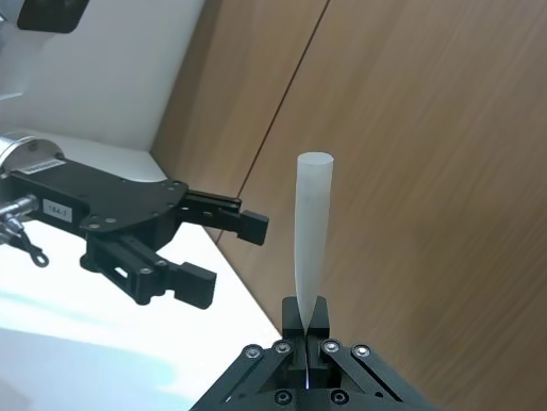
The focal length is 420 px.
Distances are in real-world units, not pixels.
Between pixel (167, 217) and pixel (100, 26), how far is it? 69.5cm
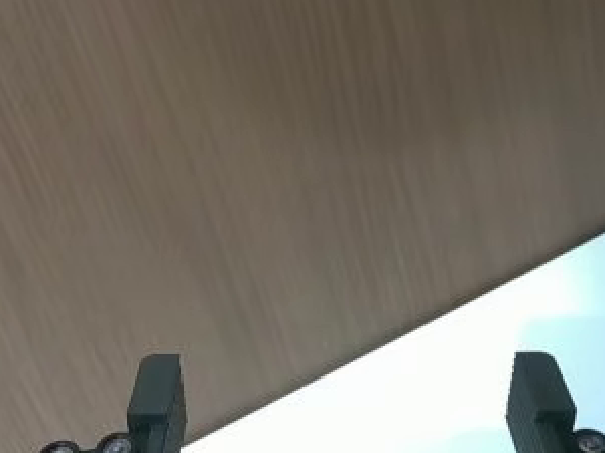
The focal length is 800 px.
Between pixel (345, 423) and pixel (73, 79), how far is it? 21.3cm
